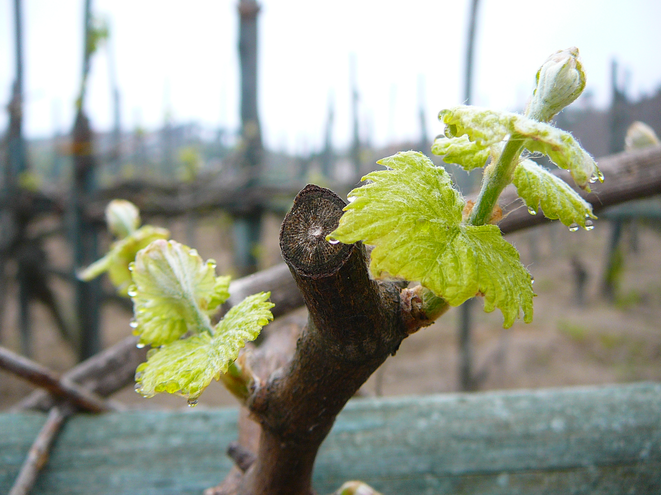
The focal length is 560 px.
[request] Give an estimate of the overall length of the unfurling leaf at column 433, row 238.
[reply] about 3 centimetres
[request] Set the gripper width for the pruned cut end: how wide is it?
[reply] about 1 centimetre
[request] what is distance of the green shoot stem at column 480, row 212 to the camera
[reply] about 8 centimetres
